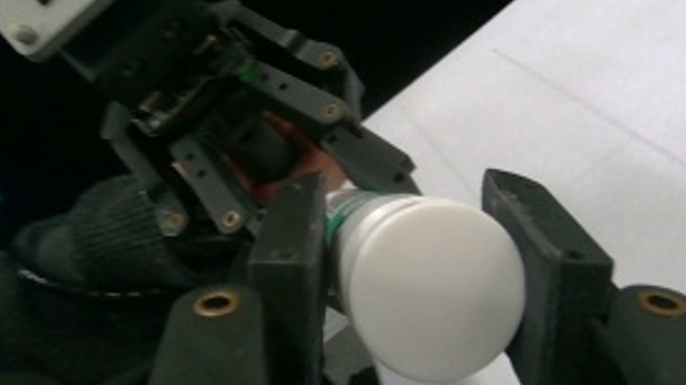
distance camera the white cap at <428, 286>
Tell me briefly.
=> Approximately 8.1 cm.
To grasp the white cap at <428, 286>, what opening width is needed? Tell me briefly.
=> Just about 2.9 cm.
